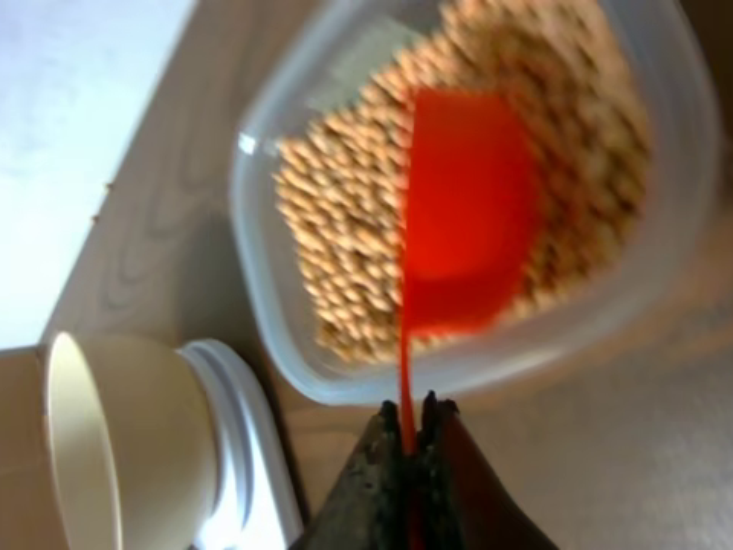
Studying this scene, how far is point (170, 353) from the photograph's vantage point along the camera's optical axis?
331mm

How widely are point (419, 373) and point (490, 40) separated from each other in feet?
0.31

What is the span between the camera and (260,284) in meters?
0.20

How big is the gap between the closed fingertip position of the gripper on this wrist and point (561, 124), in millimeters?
87

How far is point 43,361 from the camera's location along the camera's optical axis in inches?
37.84

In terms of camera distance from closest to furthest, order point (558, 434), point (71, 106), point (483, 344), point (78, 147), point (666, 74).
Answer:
point (666, 74) < point (483, 344) < point (558, 434) < point (71, 106) < point (78, 147)

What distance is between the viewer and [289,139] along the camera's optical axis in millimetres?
190

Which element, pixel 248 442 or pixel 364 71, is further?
pixel 248 442

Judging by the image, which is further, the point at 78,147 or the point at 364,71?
the point at 78,147

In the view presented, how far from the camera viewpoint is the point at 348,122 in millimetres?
179

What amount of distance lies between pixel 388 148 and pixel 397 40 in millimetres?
34

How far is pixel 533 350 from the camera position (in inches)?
4.50

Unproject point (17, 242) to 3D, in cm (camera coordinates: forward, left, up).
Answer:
(63.3, 42.9, 4.1)

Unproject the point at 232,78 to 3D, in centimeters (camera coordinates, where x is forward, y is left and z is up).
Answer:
(34.7, 9.2, 13.6)

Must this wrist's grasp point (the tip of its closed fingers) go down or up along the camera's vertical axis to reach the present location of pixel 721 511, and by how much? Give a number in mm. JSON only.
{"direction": "down", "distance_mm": 37}

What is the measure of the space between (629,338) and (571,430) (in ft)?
0.14

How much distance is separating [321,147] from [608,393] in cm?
13.6

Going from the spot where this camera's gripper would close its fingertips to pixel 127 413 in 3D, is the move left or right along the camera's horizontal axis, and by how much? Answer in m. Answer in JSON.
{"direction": "left", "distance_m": 0.134}

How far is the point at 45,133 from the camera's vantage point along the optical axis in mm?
471

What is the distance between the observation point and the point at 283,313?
0.631 feet

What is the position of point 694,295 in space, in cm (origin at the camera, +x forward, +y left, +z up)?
(14.4, -10.0, -0.6)

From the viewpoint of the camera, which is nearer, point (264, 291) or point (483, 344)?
point (483, 344)

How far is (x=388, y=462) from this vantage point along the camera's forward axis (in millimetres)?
75

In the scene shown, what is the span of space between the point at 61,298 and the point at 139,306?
1.209ft

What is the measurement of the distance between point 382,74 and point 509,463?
157mm

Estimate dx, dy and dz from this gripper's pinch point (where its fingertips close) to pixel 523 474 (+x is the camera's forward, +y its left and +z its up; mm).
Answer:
(99, -57, -45)

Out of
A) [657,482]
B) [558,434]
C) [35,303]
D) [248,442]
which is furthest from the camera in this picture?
[35,303]
